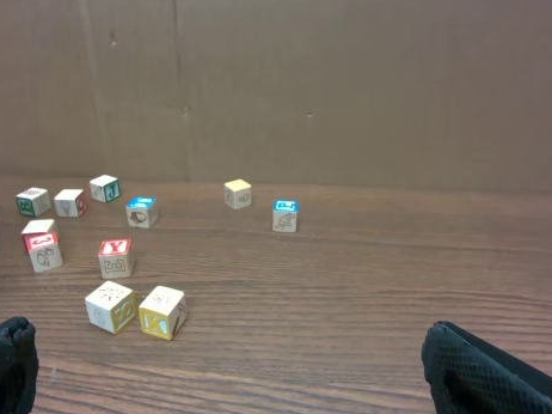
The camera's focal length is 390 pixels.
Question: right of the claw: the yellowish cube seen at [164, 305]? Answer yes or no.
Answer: No

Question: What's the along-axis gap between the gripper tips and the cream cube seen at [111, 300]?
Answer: Approximately 195 mm.

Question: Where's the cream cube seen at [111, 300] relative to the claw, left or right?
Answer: Left, I think.

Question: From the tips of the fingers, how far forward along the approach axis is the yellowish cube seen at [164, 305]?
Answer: Roughly 188 mm.

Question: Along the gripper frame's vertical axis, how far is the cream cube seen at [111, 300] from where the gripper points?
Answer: It's 150 mm down in the gripper's frame.

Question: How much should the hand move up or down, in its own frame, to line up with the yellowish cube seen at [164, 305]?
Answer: It's 149 mm down.

